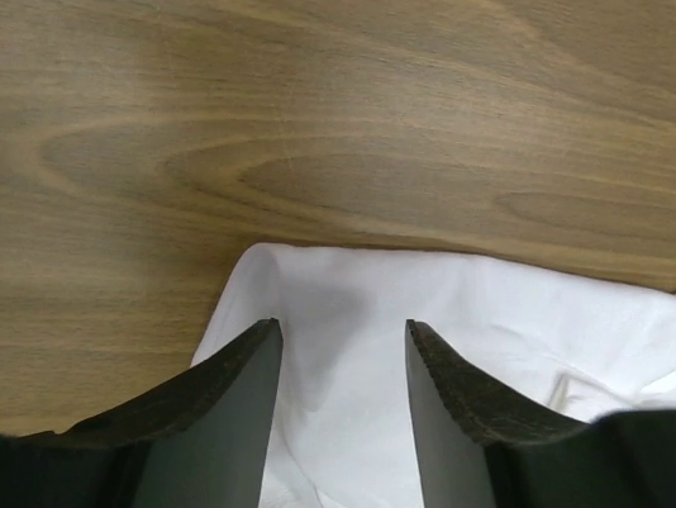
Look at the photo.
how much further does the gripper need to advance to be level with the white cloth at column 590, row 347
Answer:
I'd say 3.6 centimeters.
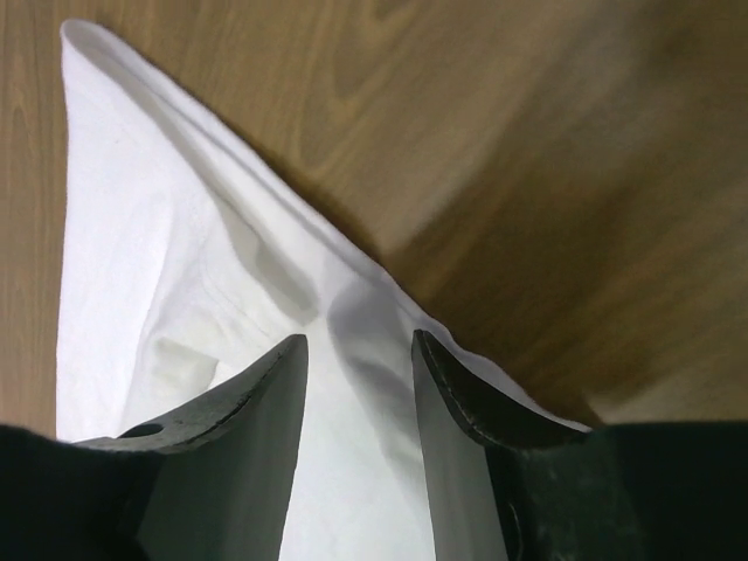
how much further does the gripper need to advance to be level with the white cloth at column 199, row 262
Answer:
I'd say 4.5 centimeters.
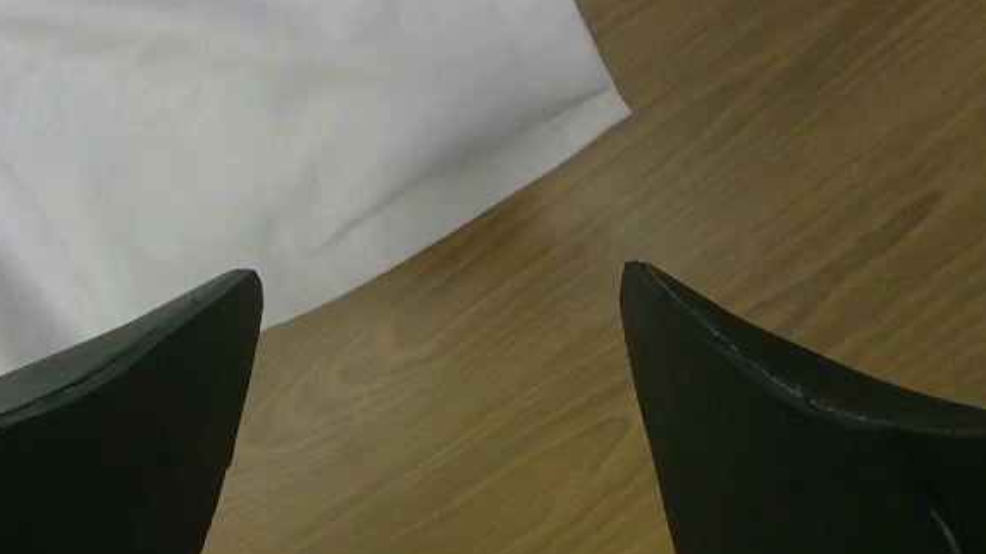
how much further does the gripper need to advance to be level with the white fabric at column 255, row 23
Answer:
I'd say 10.2 centimeters.
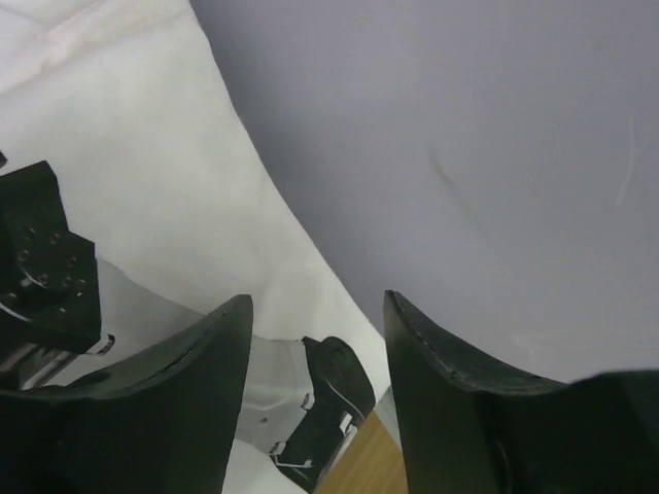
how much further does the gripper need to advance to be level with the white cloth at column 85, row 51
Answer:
I'd say 5.3 centimeters.
